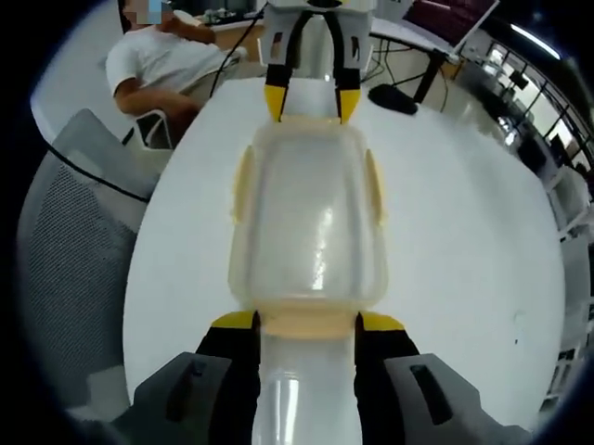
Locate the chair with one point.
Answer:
(74, 222)

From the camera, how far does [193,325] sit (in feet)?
0.492

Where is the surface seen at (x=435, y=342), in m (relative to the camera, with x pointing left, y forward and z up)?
(-0.142, 0.151, -0.127)

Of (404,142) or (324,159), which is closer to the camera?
(324,159)

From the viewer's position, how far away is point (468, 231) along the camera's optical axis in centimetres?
20.5

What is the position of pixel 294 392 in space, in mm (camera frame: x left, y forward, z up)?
(10, 132, -153)

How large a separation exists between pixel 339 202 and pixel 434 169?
0.181 metres

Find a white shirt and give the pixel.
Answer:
[159, 65]

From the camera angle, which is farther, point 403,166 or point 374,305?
point 403,166

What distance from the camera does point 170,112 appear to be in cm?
40.3

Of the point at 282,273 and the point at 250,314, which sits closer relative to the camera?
the point at 250,314

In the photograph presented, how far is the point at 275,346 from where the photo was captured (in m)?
0.150

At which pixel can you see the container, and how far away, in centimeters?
(310, 222), 18.4 centimeters

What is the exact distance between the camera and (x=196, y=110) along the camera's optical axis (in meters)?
0.437

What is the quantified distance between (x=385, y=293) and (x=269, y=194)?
5.98 inches

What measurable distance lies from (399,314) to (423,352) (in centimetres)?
5.8

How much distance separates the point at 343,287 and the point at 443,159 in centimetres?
26.9

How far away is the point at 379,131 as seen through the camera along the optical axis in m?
0.263

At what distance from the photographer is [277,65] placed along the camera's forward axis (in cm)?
13.3

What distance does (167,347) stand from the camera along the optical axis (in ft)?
0.449
